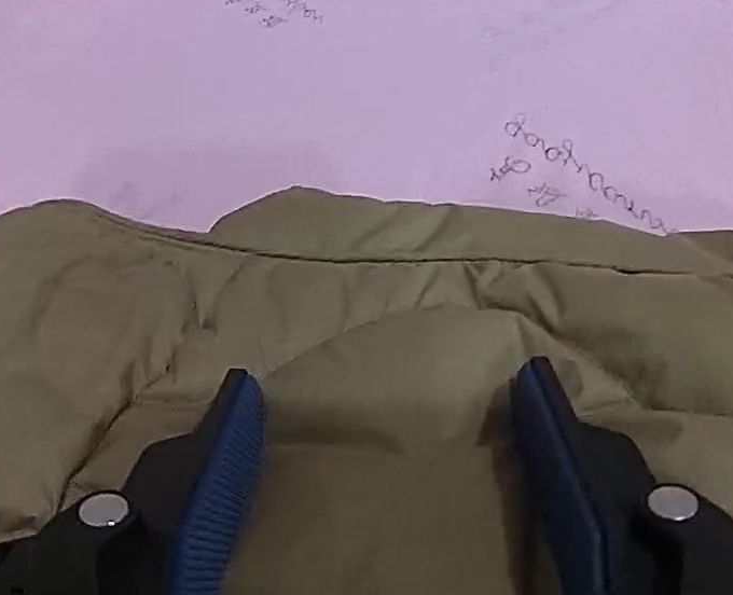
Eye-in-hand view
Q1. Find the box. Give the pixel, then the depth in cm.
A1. no box visible

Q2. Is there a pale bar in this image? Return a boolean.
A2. false

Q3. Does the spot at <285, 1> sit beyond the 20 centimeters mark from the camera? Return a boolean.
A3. true

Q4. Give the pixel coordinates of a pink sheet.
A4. <387, 27>

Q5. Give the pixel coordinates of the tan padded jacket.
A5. <409, 480>

